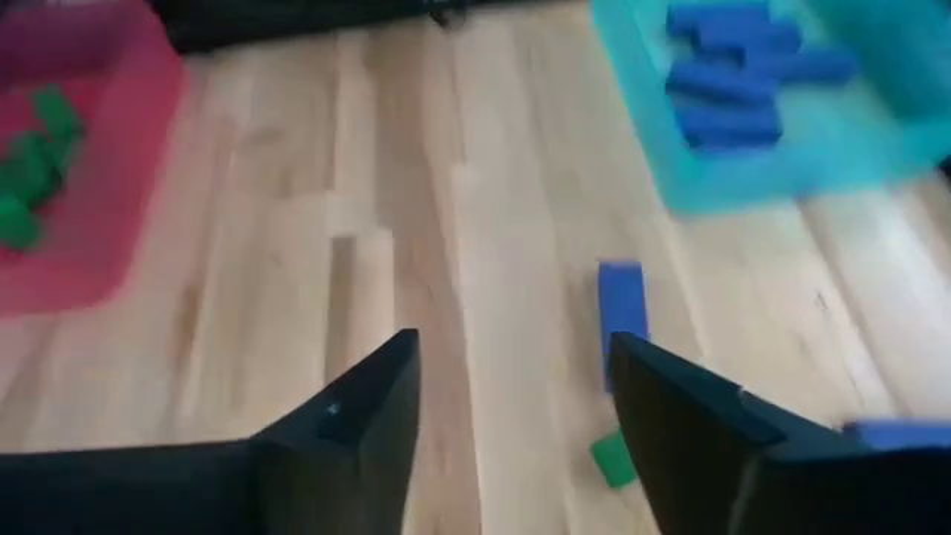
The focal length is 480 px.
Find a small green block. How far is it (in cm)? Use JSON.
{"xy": [609, 456], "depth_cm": 24.2}
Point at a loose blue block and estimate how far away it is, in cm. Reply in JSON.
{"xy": [621, 321], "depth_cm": 27.2}
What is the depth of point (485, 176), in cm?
34.8
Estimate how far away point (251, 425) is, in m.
0.279
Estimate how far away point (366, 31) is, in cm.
44.0
